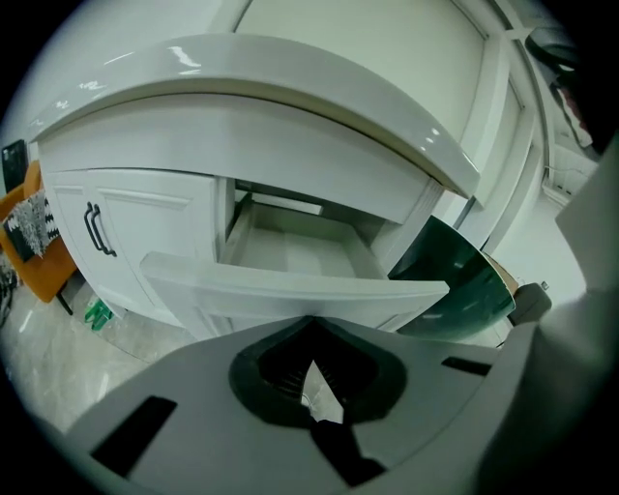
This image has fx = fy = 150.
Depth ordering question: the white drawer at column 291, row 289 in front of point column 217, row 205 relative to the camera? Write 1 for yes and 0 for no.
1
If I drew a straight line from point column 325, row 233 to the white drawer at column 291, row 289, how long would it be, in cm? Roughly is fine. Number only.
27
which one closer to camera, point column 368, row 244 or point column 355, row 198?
point column 355, row 198
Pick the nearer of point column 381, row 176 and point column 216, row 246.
point column 381, row 176
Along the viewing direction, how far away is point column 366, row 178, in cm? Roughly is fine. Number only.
17
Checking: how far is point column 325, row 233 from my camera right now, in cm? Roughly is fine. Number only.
35
